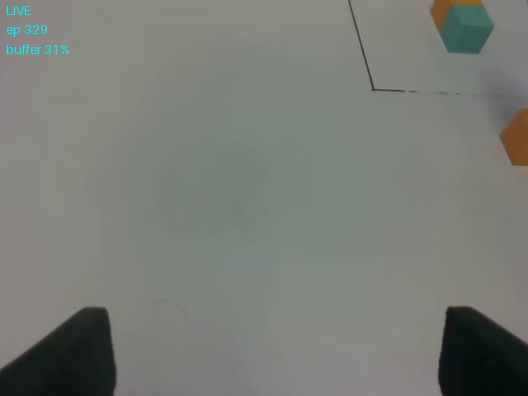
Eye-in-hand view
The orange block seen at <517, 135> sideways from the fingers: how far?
In the left-right direction, the orange block seen at <517, 135> is displaced from the claw by 24.3 centimetres to the right.

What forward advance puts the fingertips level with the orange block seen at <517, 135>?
Along the tool axis, the orange block seen at <517, 135> sits beyond the tool tip by 28.5 centimetres.

